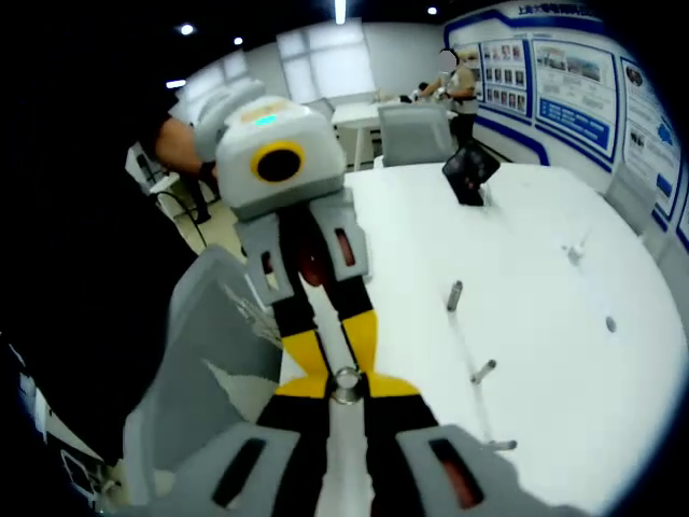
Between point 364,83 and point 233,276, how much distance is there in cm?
442.6

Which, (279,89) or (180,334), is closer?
(180,334)

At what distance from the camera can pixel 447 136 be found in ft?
3.903

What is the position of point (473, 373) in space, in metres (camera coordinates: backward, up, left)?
(-0.235, -0.136, -0.160)

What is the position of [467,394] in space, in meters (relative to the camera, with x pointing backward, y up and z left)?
(-0.218, -0.157, -0.147)

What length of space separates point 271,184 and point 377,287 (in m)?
0.280

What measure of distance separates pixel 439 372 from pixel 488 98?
12.374 ft

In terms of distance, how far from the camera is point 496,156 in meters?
2.592

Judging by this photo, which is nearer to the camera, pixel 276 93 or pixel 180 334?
pixel 180 334

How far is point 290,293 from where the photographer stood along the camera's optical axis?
0.426ft

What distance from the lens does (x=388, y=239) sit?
442 millimetres

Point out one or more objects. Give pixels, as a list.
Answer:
- thin metal pin [346, 386]

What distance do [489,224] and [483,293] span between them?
199 mm

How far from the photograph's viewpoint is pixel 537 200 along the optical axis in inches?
18.18

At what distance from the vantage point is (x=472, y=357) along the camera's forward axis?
251 mm

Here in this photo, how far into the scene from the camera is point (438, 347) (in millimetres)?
273

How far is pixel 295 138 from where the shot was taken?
0.298ft

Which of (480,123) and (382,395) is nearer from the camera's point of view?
(382,395)
